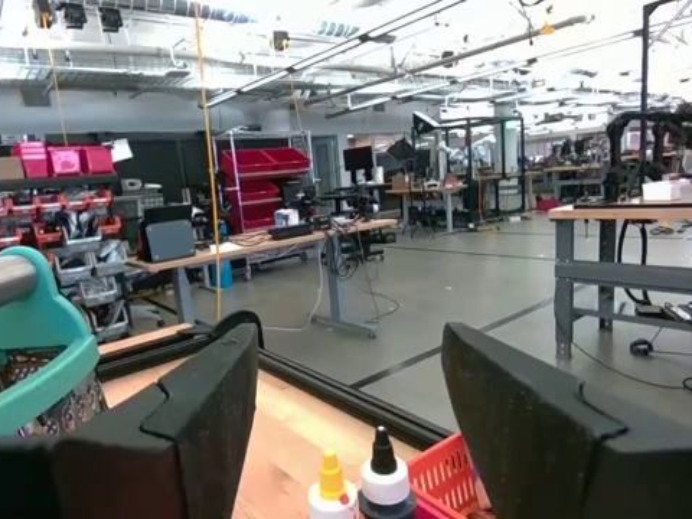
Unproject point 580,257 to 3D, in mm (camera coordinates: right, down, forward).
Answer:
(1339, -13, 2806)

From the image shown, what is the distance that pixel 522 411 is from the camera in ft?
0.25

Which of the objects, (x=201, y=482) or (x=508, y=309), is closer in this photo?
(x=201, y=482)

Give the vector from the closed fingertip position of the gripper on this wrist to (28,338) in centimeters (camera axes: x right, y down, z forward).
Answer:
(-18.0, 2.5, 13.6)

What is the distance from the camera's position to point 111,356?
70.4 cm

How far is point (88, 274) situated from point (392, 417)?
1.94 m

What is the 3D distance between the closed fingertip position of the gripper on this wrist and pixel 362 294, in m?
3.99

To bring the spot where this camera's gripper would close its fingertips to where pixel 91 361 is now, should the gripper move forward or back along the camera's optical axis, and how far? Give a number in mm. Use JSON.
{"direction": "forward", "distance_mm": 133}

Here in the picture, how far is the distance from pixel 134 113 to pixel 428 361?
3.92 meters

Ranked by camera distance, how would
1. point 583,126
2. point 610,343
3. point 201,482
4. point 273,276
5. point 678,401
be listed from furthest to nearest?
point 583,126 > point 273,276 > point 610,343 > point 678,401 > point 201,482

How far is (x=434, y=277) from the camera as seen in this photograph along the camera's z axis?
458.5 cm

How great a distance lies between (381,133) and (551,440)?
602.2 centimetres

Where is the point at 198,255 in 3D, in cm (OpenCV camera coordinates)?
(-75.0, -1.9, 229.8)

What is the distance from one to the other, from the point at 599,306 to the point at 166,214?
8.085 ft

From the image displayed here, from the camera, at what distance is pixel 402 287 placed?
433.1 cm

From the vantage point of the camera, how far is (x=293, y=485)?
1.340 ft

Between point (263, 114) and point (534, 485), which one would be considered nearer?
point (534, 485)

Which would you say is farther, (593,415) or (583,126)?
(583,126)

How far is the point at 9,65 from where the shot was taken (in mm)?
3881

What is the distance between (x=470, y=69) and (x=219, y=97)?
9.505ft

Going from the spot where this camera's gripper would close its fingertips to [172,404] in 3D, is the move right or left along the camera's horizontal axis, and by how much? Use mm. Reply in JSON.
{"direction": "left", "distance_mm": 25}

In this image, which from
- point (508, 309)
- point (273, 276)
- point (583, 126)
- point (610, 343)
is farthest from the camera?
point (583, 126)

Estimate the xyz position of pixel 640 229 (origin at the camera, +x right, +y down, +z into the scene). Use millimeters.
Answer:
(1685, -170, 2826)

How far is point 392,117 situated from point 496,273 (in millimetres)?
2487

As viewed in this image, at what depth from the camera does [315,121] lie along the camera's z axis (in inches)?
216.98

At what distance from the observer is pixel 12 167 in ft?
6.10

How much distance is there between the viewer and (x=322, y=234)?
285.4 centimetres
